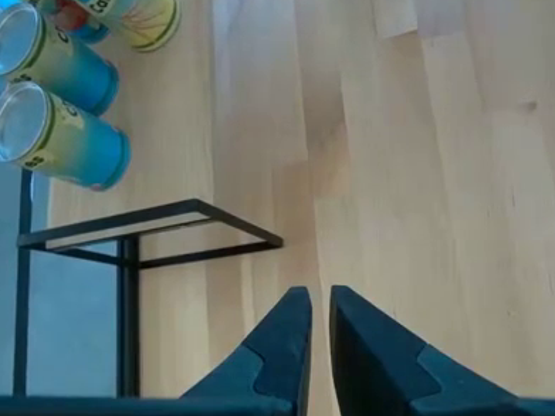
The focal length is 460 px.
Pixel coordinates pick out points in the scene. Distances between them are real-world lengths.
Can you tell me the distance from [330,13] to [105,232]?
373 millimetres

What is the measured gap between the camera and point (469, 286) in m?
0.435

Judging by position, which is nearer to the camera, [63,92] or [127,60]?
[63,92]

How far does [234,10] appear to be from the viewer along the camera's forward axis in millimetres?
626

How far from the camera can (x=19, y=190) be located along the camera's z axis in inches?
77.36

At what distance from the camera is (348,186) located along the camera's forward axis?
0.505 m

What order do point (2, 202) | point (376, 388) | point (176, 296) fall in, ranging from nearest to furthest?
point (376, 388) < point (176, 296) < point (2, 202)

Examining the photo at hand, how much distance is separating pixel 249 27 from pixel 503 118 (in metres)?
0.335

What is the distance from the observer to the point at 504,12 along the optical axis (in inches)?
19.02

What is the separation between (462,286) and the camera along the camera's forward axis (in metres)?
0.437

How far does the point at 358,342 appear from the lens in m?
0.077

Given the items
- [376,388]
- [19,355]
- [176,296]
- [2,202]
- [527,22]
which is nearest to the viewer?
[376,388]

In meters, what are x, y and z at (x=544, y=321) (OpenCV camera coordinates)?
(0.238, 0.101, 0.404)

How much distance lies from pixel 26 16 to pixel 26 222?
5.674 feet

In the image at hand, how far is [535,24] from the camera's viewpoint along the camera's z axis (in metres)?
0.468

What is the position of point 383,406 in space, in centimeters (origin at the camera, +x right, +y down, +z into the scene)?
(1.5, 2.9, 6.6)

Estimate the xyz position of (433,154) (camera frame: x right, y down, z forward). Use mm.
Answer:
(161, -55, 477)

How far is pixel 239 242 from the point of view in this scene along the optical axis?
54.2cm

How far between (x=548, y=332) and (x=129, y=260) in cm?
46.6

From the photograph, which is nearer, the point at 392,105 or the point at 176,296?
the point at 392,105

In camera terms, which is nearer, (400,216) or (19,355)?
(400,216)

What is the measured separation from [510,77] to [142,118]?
368 mm

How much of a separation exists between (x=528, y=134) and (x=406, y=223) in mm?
143
